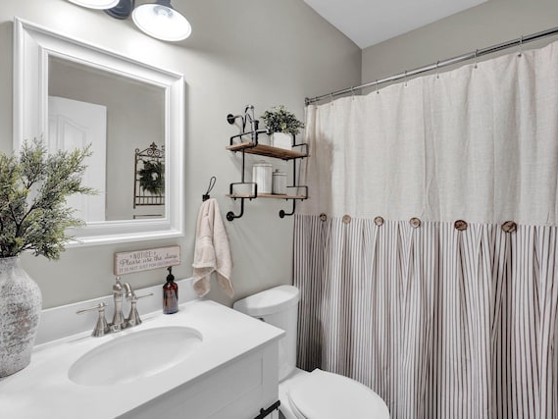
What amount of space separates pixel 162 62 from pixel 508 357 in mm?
1924

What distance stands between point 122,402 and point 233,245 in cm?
87

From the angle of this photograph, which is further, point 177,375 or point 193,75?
point 193,75

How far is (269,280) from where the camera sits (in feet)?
5.48

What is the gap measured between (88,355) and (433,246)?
146 cm

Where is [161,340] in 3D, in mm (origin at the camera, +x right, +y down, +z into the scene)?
(-422, 467, 1038)

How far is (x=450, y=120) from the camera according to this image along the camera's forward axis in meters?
1.35

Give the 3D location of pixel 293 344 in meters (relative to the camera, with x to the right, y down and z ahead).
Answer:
(0.08, 0.73, 1.56)

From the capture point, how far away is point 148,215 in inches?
45.1

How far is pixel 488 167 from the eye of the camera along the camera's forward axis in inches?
49.3

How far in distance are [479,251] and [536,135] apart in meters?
0.52

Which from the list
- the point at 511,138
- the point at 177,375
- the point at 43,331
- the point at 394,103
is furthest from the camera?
the point at 394,103

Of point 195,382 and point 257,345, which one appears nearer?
point 195,382

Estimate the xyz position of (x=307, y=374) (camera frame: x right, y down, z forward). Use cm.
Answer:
(15, 86, 151)

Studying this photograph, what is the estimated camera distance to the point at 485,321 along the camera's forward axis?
126 cm

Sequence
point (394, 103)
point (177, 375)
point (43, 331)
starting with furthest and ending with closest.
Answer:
1. point (394, 103)
2. point (43, 331)
3. point (177, 375)

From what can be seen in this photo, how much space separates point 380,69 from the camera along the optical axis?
7.42 feet

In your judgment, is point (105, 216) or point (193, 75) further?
point (193, 75)

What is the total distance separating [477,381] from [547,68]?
4.39 ft

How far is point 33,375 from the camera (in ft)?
2.47

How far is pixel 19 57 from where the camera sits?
0.86 metres

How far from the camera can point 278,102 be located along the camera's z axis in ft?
5.52

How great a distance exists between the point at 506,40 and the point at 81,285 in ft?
8.27
